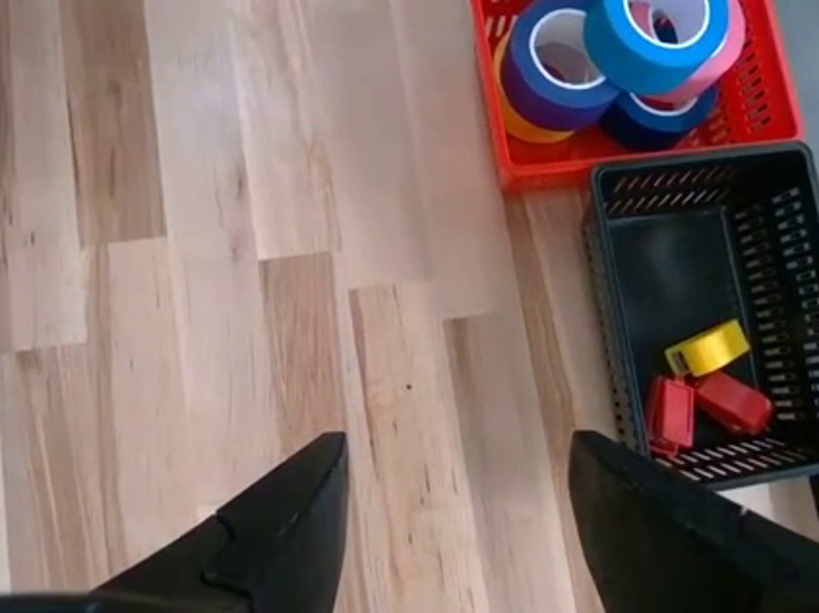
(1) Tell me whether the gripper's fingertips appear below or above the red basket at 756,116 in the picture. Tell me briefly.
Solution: In the picture, the gripper's fingertips are below the red basket at 756,116.
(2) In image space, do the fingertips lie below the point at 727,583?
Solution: No.
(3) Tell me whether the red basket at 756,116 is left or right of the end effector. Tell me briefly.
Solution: Right, no doubt.
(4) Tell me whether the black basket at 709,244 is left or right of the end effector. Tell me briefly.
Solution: Right, no doubt.
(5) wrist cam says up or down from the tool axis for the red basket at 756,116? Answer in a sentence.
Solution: Move the hand up.
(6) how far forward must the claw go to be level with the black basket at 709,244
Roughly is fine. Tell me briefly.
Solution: Around 245 mm to go.
